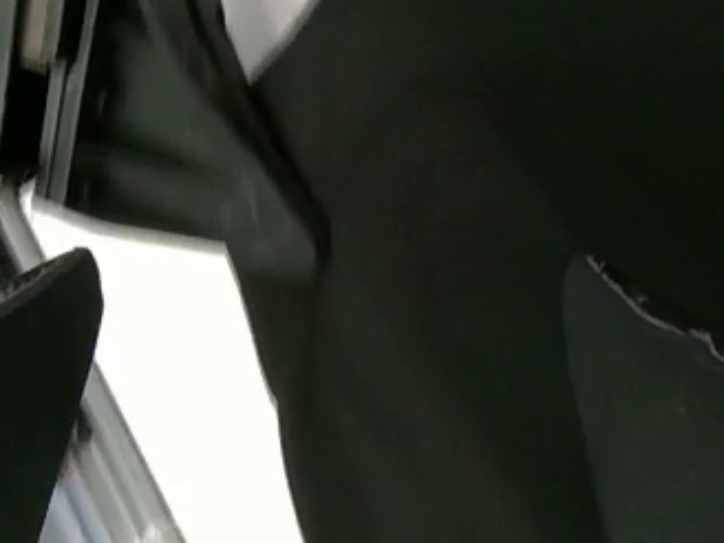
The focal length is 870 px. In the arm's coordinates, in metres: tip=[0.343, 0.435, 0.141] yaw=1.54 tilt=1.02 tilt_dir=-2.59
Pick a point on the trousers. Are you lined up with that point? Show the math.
Trousers: pixel (654, 100)
Going straight down, the gripper lands at: (596, 219)
Gap right in the image ≈ 0.013 m
Gap up in the image ≈ 0.030 m
Image right, in the arm's axes = (cos(yaw), sin(yaw)) = (cos(1.54), sin(1.54)) = (0.031, 1.000)
Image up, in the arm's axes = (-sin(yaw), cos(yaw)) = (-1.000, 0.031)
Move = gap right × image right + gap up × image up = 0.013 × (0.031, 1.000) + 0.030 × (-1.000, 0.031) = (-0.030, 0.014) m
Target = tip + move = (0.343, 0.435) + (-0.030, 0.014) = (0.313, 0.449) m
Length of the move = √((-0.030)² + 0.014²) = 0.033 m
Lined up (within 0.02 m)? 0.033 ≥ 0.02, so no
